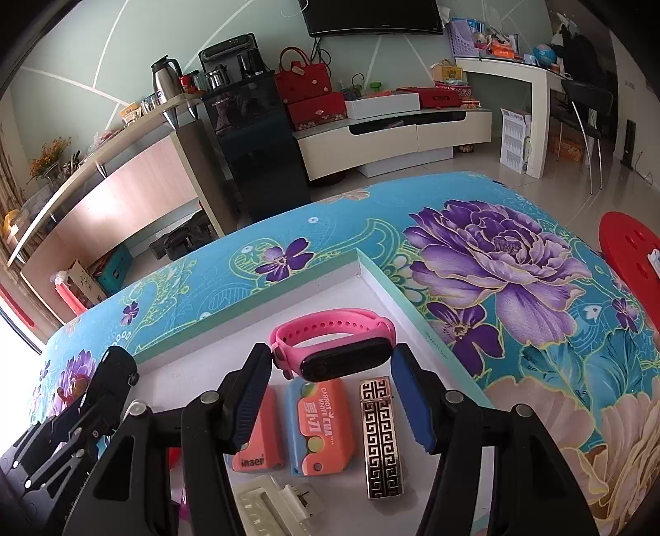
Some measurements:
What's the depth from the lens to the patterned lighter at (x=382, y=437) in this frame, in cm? 12.6cm
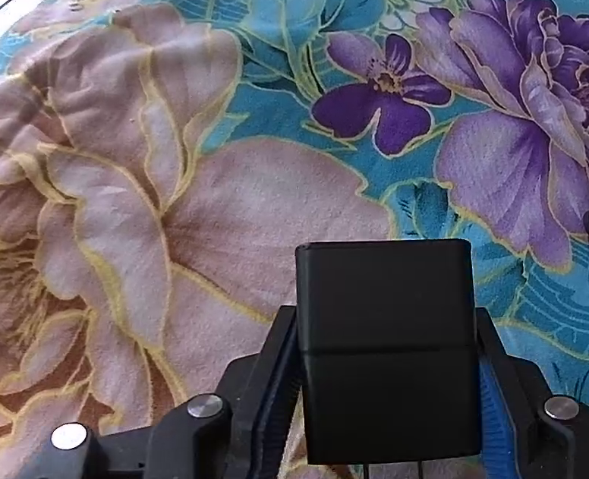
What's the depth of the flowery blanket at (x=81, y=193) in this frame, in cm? 17.3cm
